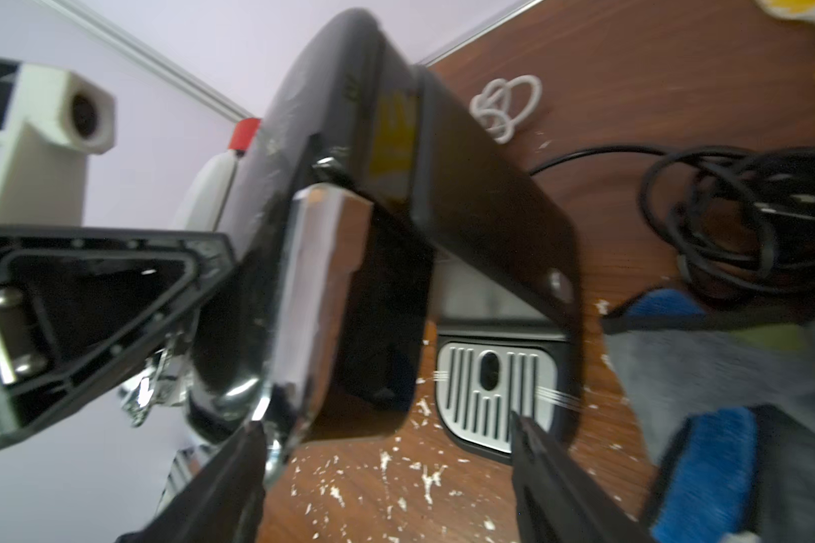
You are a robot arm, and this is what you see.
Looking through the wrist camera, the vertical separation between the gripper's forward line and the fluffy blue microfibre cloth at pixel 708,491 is 8.5 cm down.
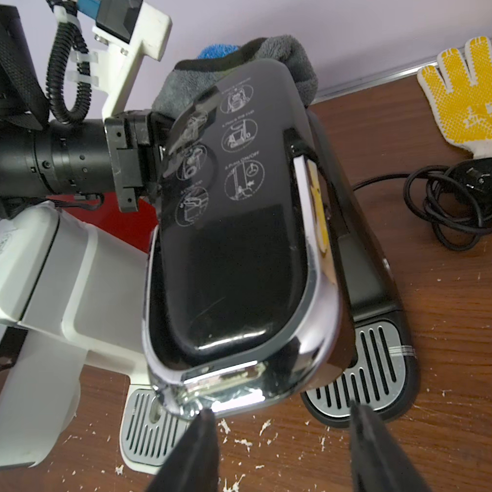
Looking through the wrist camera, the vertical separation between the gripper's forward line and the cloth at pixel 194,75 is 8.2 cm up.
